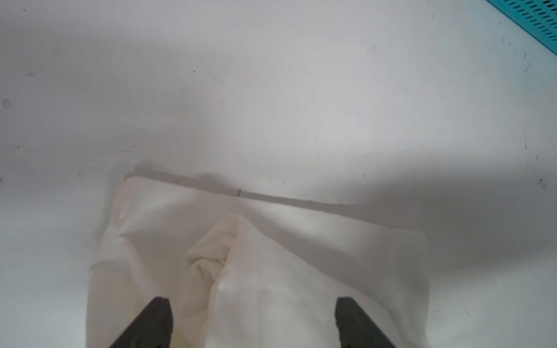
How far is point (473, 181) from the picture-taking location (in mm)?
348

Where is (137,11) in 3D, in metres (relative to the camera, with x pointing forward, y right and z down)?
(0.184, -0.110, -0.118)

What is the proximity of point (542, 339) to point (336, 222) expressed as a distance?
382 mm

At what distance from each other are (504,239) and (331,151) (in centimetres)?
29.2

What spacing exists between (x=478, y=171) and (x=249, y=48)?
1.087ft

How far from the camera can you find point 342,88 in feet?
0.872

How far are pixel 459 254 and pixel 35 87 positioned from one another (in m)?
0.443

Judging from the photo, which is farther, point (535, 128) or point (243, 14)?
point (535, 128)

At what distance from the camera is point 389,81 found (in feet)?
0.970

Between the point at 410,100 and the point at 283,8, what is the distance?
0.578ft

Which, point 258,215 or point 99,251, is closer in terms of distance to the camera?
point 99,251

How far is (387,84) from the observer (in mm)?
293

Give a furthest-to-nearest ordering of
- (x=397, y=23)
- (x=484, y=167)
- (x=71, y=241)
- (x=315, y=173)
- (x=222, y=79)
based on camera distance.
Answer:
(x=484, y=167) → (x=397, y=23) → (x=315, y=173) → (x=222, y=79) → (x=71, y=241)

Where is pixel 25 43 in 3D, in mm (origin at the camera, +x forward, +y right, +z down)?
(153, -170, -82)

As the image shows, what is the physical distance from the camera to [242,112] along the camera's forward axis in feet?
0.712

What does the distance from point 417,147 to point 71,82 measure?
338 mm

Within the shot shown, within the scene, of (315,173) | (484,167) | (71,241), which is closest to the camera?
(71,241)

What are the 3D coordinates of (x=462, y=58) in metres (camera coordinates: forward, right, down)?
(0.356, 0.243, -0.145)

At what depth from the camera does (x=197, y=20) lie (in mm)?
204

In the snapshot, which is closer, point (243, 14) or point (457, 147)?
point (243, 14)

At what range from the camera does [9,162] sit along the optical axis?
0.484 ft

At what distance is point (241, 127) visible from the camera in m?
0.216

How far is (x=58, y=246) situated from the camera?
157 mm
